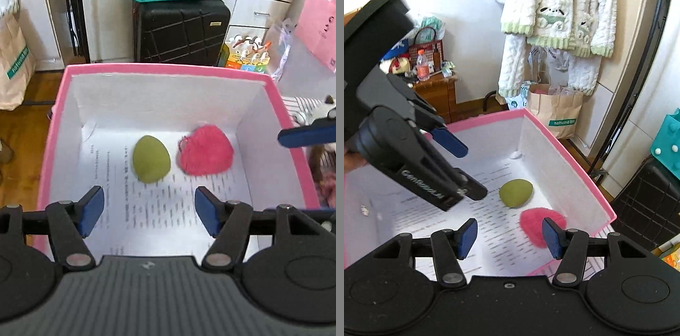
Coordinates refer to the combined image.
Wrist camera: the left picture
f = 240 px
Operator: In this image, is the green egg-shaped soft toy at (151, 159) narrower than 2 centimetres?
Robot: No.
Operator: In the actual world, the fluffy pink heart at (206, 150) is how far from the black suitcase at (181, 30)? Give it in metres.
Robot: I'd say 0.666 metres.
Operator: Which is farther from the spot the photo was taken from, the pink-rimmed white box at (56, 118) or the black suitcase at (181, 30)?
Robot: The black suitcase is further away.
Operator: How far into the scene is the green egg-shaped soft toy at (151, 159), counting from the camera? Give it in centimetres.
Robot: I'd say 24.8 centimetres.
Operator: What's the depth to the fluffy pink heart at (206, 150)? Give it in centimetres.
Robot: It's 25.4 centimetres away.
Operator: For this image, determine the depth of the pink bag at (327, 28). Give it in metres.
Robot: About 0.684 metres from the camera.
